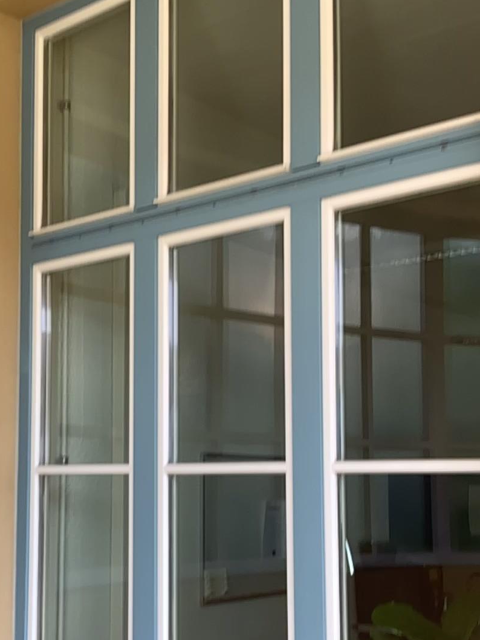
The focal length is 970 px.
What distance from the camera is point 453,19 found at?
12.7ft

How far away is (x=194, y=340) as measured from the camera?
456cm

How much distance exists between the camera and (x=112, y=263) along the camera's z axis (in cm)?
377

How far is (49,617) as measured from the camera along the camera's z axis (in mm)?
3592

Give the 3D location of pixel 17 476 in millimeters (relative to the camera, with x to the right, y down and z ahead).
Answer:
(-786, 553, 3357)

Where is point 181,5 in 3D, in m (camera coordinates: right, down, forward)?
(-0.23, -1.19, 3.78)

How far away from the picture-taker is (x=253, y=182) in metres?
2.91

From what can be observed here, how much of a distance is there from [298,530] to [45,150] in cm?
198

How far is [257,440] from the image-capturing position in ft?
16.0

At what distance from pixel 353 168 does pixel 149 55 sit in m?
1.05

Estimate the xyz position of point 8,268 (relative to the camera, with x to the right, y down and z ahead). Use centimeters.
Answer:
(-82, -18, 340)

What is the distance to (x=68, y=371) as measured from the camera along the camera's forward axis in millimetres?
3783

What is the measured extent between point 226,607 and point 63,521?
122cm

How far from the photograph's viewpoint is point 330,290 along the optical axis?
2761 mm

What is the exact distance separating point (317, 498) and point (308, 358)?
389 millimetres

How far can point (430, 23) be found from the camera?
3.87 meters
